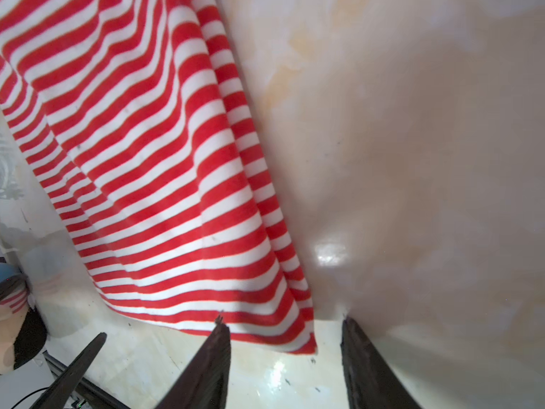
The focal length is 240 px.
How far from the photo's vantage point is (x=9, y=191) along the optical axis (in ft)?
1.135

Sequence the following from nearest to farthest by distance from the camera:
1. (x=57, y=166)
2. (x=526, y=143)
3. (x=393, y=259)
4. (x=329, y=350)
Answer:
(x=526, y=143)
(x=393, y=259)
(x=329, y=350)
(x=57, y=166)

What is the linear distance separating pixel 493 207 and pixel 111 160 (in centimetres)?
16.0

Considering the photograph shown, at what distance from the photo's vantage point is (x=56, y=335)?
44.1cm

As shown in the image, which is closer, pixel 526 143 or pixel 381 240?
pixel 526 143

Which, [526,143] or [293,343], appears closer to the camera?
[526,143]

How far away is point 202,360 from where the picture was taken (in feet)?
0.247

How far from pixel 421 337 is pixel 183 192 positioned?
11.0 cm

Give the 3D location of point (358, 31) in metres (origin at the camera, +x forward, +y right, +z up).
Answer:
(0.064, 0.024, 0.045)

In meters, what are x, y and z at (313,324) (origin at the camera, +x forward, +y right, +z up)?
(0.103, 0.018, -0.048)

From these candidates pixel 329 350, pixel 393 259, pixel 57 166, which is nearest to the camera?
pixel 393 259

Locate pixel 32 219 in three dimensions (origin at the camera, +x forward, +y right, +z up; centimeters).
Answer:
(31.5, -29.6, -1.7)

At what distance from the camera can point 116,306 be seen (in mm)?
210

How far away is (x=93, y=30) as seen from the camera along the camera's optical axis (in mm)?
109

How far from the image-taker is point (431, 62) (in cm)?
5.8

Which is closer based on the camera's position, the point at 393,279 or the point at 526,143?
the point at 526,143

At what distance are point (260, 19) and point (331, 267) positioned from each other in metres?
0.085

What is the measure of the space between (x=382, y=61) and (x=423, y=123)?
0.020m

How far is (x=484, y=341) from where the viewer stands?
2.71 inches

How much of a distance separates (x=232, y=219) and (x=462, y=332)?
0.275 ft

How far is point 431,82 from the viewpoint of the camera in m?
0.059

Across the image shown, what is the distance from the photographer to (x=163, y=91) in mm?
102

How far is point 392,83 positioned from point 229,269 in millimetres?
87
